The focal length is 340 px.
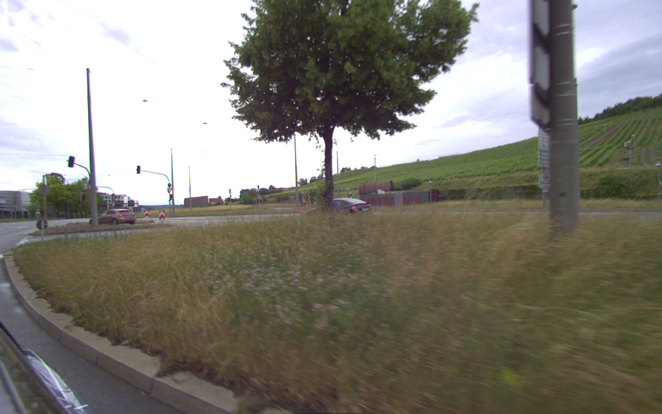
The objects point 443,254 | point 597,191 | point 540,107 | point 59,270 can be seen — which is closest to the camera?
point 443,254

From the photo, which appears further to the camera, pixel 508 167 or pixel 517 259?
pixel 508 167

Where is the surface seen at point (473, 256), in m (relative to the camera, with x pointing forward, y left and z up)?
(4.04, -1.74, -0.57)

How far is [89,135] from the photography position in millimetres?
26441

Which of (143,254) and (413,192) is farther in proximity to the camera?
(413,192)

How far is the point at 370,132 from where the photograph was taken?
11.0 metres

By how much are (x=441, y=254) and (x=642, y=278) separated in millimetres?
2025

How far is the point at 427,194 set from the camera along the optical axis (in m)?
62.2

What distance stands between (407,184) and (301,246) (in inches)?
2733

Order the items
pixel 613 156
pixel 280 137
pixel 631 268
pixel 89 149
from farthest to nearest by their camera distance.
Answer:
1. pixel 613 156
2. pixel 89 149
3. pixel 280 137
4. pixel 631 268

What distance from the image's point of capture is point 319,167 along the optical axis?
32.8 ft

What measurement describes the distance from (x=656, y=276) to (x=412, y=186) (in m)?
71.7

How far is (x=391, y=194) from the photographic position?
68.8m

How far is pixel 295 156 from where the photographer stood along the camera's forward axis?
56.0 meters

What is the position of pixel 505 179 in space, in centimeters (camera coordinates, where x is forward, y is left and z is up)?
(5783, -3022, 435)

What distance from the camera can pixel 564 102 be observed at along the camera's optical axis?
5.29 meters

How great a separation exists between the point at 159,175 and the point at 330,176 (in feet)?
144

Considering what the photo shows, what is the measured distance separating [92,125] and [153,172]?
68.6ft

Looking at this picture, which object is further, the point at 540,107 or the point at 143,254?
the point at 143,254

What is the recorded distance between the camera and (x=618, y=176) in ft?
138

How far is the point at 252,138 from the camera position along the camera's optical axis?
388 inches

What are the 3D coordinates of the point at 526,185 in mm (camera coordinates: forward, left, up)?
(51807, -30210, 2939)

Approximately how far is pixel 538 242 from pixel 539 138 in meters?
21.9
